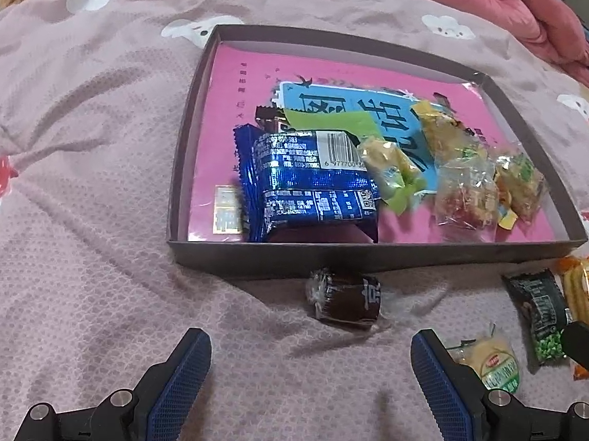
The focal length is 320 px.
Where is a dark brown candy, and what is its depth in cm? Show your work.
Position in the image: (343, 299)
Endpoints: (306, 292), (380, 304)
Apparent size = √((380 − 306)² + (304 − 292)²) = 75 px
True size ≈ 3.5 cm
Depth = focal length × true size / apparent size = 320 × 3.5 / 75 = 14.9 cm
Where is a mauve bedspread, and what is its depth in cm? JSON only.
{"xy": [64, 284], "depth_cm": 12.0}
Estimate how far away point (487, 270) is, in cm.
18.7
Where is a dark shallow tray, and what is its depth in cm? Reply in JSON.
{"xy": [371, 256], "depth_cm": 14.8}
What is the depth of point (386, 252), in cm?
14.7
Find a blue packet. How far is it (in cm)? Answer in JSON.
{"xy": [305, 186], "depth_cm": 14.0}
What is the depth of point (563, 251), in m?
0.195
